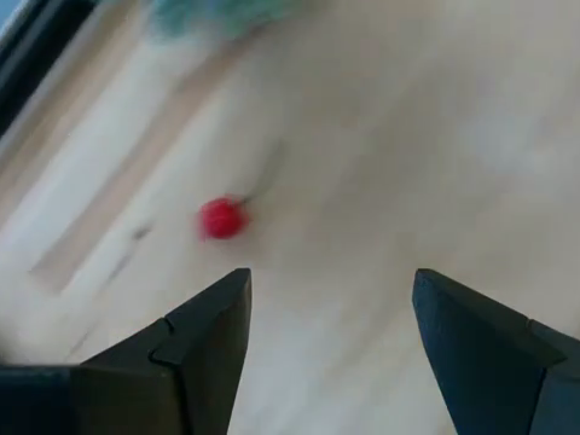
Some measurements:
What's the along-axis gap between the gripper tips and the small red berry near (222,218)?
10.3 cm
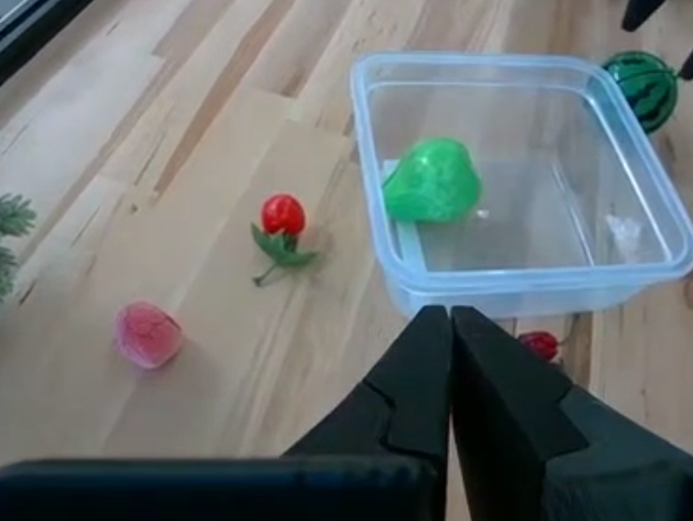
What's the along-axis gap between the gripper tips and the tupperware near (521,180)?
30.4 cm
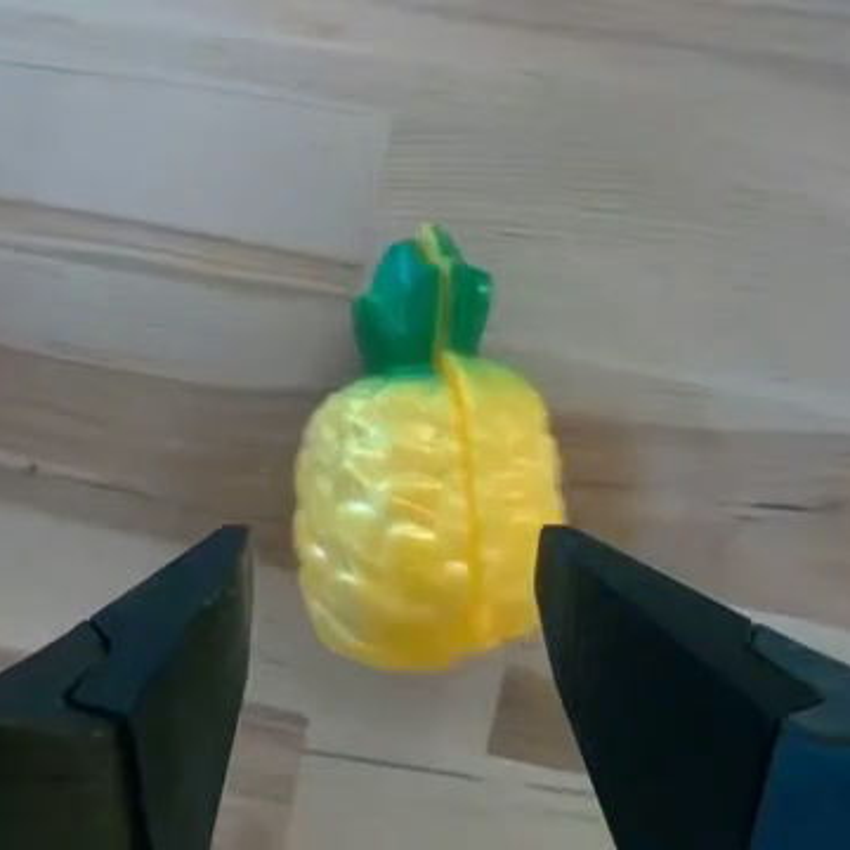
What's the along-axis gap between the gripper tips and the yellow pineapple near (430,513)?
1.3 cm
